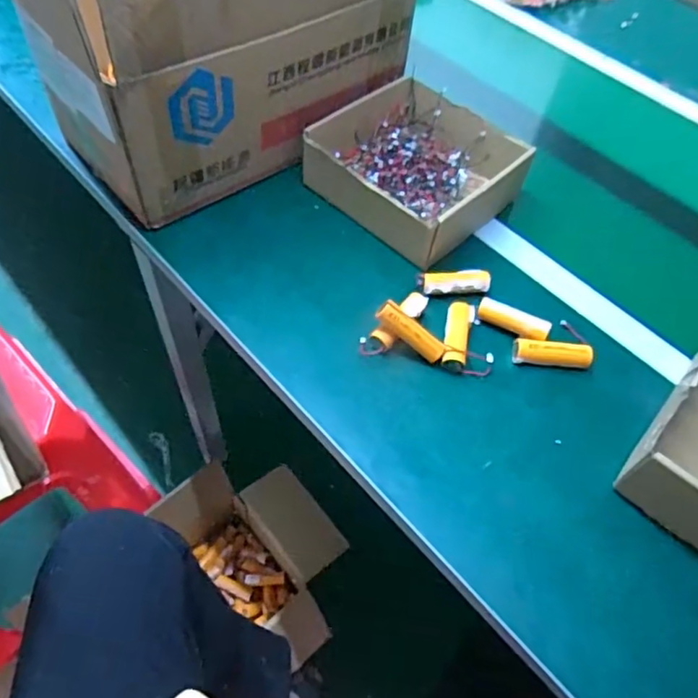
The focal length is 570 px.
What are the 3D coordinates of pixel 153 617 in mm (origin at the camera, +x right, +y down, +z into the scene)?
(-203, 279, 596)

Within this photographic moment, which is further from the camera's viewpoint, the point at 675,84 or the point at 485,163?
the point at 675,84

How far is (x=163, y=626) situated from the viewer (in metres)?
0.595

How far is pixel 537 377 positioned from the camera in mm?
558

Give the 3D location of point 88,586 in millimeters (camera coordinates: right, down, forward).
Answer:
(-269, 245, 592)

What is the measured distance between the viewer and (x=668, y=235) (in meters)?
0.816

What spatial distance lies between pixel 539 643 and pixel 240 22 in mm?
574

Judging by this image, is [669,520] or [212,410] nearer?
[669,520]

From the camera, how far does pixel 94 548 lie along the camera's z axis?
0.606m

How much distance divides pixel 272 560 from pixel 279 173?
2.445 feet

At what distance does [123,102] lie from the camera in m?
0.504

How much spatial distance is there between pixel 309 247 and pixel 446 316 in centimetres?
17.6

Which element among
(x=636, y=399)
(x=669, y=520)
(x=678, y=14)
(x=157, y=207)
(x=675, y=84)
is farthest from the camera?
(x=678, y=14)

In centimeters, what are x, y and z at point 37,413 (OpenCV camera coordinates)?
(-39.7, 8.2, 73.0)

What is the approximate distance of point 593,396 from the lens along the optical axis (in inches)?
21.53

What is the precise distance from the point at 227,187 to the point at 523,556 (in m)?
0.489

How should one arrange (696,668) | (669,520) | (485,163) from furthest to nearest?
(485,163) > (669,520) > (696,668)

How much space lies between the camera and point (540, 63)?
3.417ft

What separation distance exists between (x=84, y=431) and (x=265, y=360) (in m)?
0.361

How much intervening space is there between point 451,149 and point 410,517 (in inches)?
18.19

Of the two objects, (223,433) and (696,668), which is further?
(223,433)

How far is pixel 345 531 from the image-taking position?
1032 millimetres

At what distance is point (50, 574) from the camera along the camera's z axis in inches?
23.40
